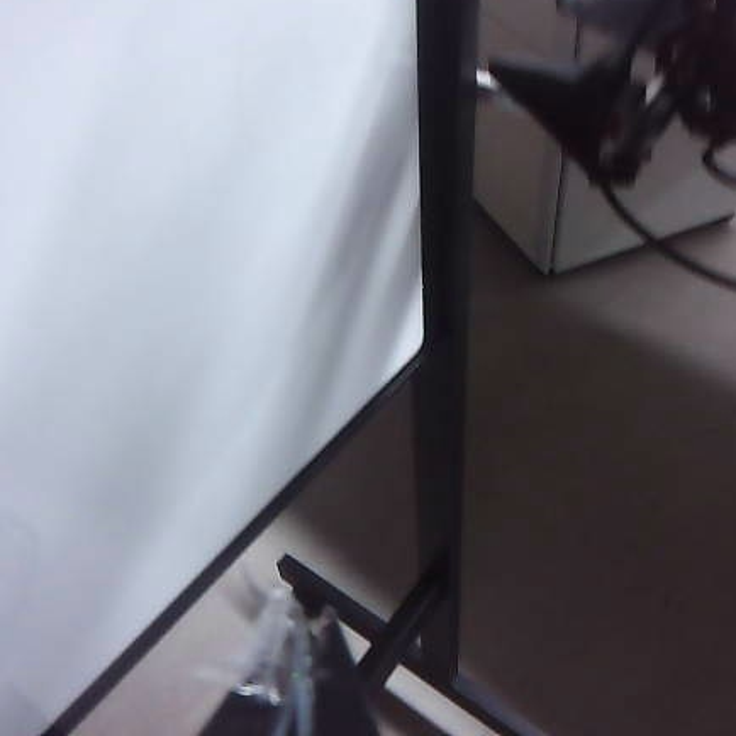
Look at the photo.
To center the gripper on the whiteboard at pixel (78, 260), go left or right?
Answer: Left.
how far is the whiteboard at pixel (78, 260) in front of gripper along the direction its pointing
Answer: 7.6 in.
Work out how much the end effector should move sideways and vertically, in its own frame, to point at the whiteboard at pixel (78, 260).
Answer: Left by 4.0 in, then down by 1.4 in.
